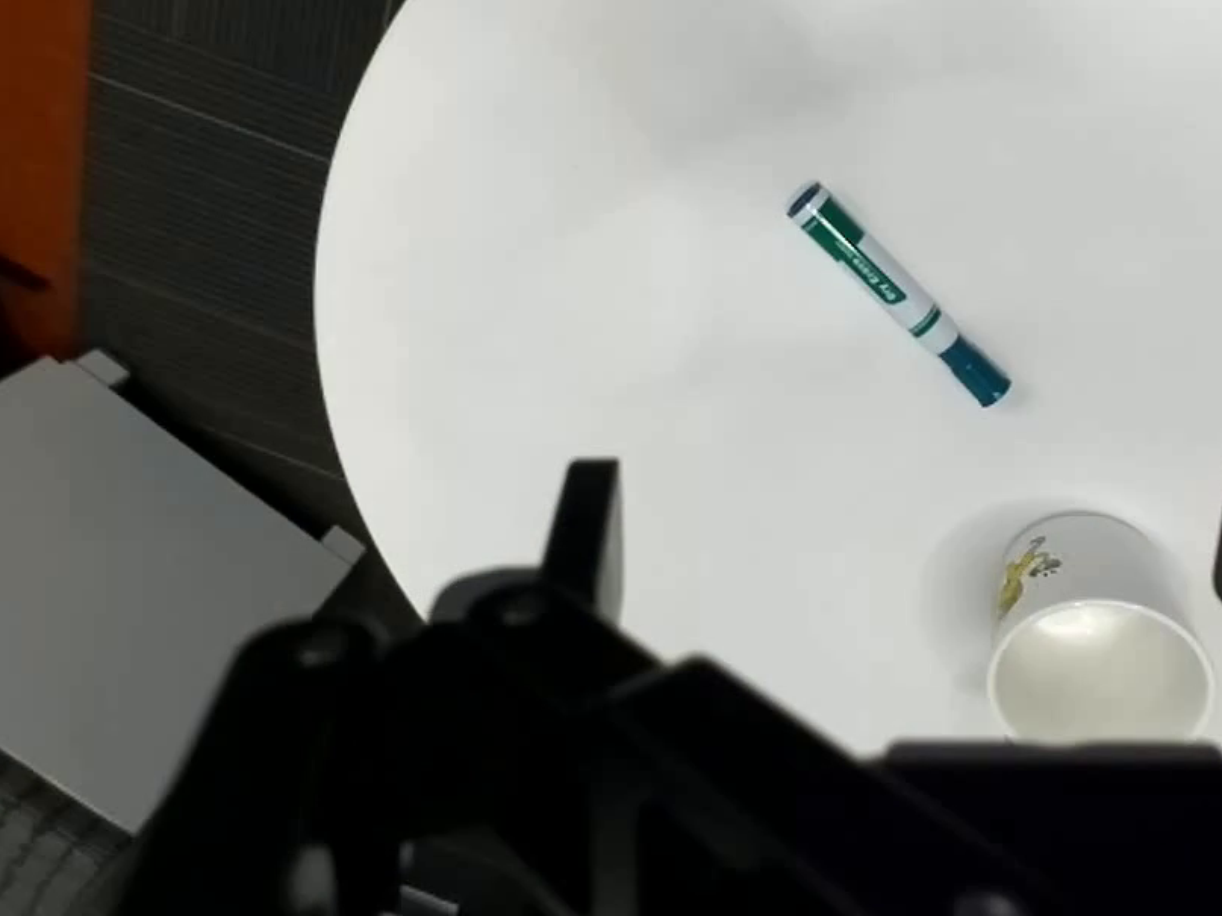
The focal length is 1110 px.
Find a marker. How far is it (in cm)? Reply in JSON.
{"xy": [816, 209], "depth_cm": 50.9}
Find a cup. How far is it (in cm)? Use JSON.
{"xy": [1100, 663], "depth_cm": 54.9}
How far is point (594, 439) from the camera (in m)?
0.59
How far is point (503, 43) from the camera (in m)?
0.50
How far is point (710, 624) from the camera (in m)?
0.62
